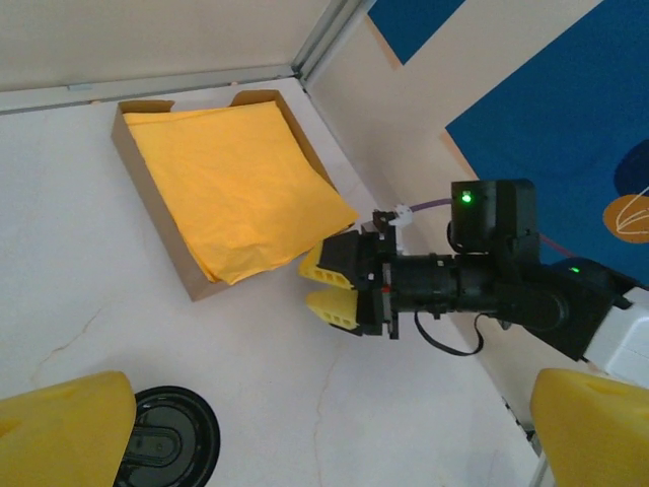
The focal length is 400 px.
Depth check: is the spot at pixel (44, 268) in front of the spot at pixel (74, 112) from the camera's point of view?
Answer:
Yes
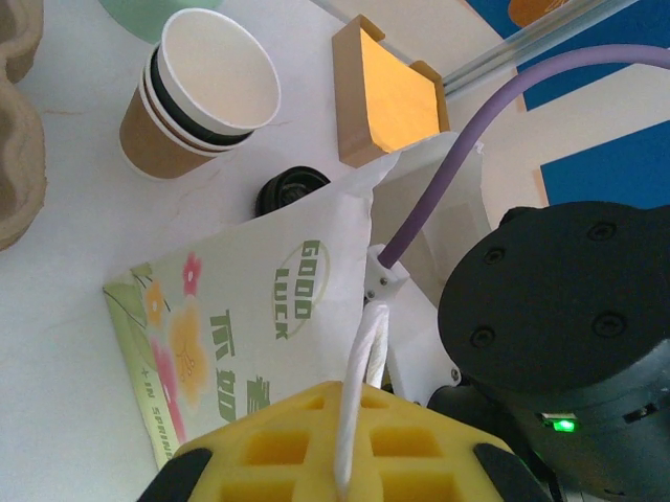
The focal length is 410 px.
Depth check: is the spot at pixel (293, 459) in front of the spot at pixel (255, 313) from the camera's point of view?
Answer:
Yes
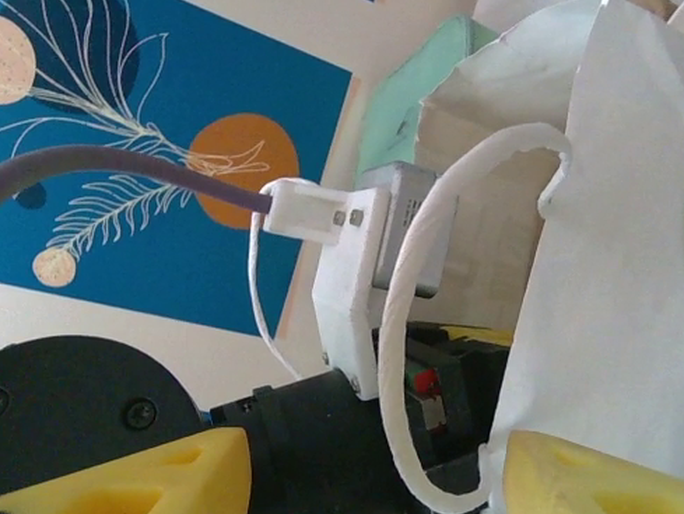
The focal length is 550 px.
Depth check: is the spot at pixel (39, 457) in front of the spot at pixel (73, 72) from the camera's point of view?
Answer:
Yes
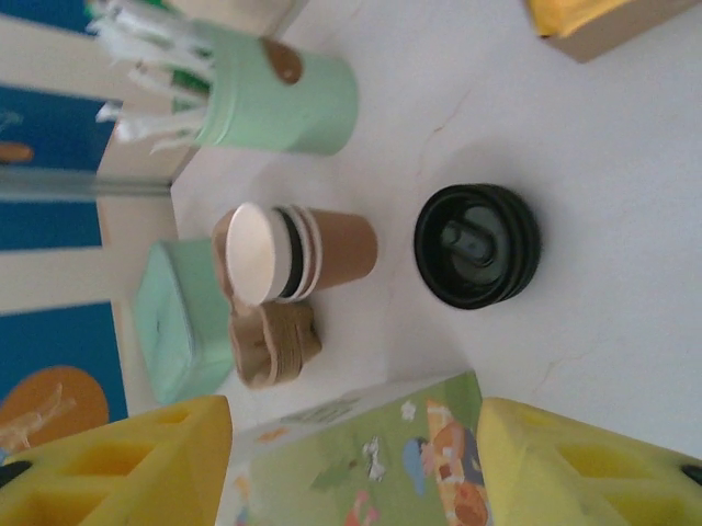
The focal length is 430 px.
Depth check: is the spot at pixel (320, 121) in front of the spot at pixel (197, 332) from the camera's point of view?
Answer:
Yes
